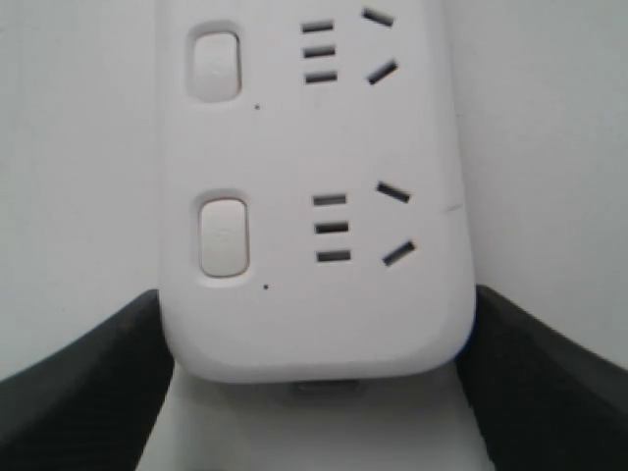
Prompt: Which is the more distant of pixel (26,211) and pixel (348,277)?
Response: pixel (26,211)

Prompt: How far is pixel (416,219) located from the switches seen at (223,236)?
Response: 4.2 cm

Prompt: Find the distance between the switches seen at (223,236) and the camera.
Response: 10.6 cm

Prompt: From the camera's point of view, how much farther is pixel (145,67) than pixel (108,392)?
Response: 6.1 cm

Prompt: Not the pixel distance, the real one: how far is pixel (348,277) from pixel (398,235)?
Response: 1.4 cm

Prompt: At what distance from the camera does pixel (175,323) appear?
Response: 10.5 cm

